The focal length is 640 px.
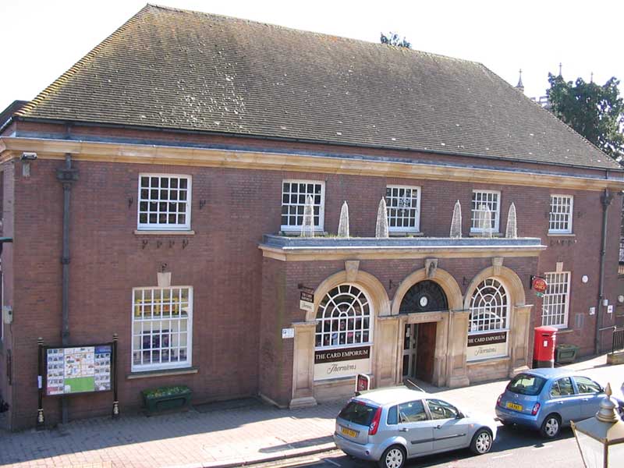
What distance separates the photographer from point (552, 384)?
16.3 metres

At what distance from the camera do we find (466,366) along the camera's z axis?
838 inches

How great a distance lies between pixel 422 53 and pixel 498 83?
4.00 meters

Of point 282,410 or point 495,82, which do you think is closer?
point 282,410

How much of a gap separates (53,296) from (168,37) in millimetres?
9603

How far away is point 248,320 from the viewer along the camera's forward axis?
19156mm

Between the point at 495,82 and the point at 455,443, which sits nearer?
the point at 455,443

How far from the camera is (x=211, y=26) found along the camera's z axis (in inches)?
907

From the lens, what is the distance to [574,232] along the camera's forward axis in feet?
86.4

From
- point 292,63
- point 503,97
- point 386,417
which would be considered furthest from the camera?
point 503,97

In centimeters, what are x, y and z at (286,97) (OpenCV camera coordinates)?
(-85, -457, 2150)

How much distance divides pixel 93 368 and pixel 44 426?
1.82 m

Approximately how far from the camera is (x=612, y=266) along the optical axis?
27.9m

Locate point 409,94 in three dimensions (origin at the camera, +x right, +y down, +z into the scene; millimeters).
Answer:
(3834, -5497, 25281)

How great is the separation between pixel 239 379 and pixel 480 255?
887 centimetres

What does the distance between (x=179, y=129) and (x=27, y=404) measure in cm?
824

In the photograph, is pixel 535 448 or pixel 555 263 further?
pixel 555 263

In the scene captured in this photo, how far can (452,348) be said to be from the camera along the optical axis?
20781 mm

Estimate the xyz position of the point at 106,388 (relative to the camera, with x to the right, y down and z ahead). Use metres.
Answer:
(-5.41, 4.07, 16.84)

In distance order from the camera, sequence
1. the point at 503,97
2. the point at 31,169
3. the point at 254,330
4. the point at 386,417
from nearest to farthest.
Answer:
1. the point at 386,417
2. the point at 31,169
3. the point at 254,330
4. the point at 503,97

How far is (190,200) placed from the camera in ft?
59.6

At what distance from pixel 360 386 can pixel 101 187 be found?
28.3 ft

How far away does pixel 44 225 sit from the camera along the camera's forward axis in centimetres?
1642
